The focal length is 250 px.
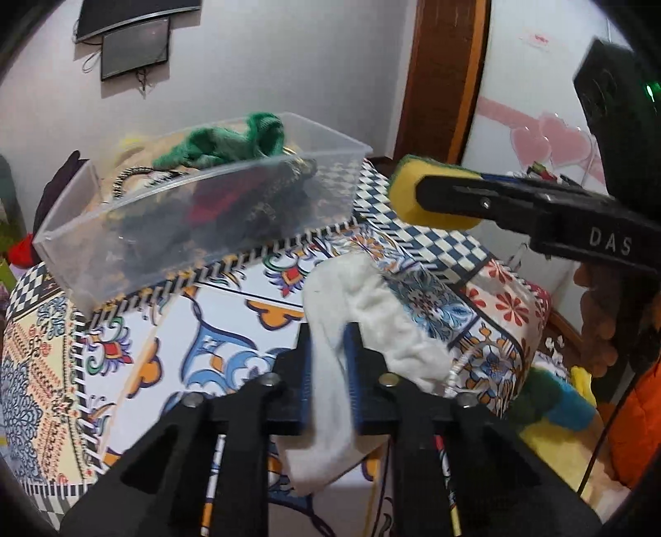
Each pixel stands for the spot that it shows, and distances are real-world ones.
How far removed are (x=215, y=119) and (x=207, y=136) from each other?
1.468 m

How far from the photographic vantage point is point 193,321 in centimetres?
14.5

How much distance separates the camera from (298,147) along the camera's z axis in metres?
0.266

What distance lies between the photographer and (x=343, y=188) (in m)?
0.204

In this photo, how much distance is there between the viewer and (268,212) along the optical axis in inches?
7.14

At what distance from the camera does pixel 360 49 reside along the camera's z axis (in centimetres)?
140.4

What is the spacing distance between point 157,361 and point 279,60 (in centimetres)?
174.7

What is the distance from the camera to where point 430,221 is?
0.129m

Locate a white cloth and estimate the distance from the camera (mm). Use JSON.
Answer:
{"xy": [372, 318], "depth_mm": 130}

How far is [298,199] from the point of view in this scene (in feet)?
0.614

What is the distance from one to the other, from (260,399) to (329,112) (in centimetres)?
200.7

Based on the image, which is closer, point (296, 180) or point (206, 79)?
point (296, 180)

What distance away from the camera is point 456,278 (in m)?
0.200

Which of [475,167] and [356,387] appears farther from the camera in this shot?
[475,167]

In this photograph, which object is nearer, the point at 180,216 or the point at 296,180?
the point at 180,216

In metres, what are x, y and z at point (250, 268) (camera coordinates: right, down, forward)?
(-0.061, 0.001, 0.184)

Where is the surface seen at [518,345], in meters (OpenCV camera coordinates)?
(0.146, 0.061, 0.151)

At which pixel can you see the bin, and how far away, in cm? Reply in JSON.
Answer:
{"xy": [198, 236], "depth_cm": 15.9}

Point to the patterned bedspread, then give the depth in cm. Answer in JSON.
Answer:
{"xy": [174, 343], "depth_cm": 13.1}

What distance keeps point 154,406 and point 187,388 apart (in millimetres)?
25
